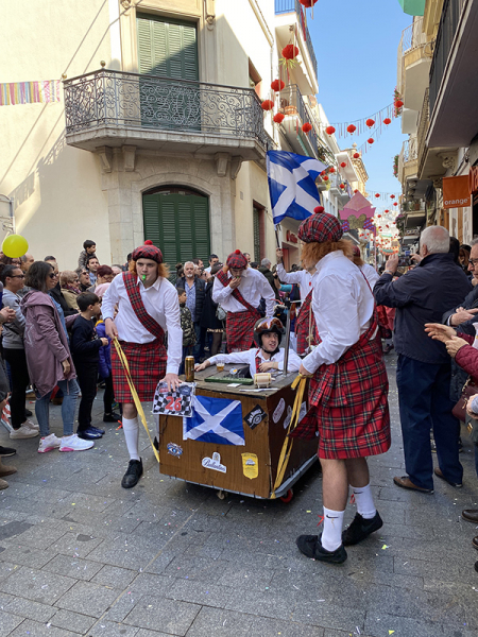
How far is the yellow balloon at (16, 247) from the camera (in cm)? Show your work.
Endpoints: (2, 246), (28, 246)
Physical size ≈ 32.3 cm
Apparent size = 28 - 2 = 26 px
Focal length ≈ 470 px
Distance from the camera = focal length · physical size / apparent size = 470 · 32.3 / 26 = 583.9 cm
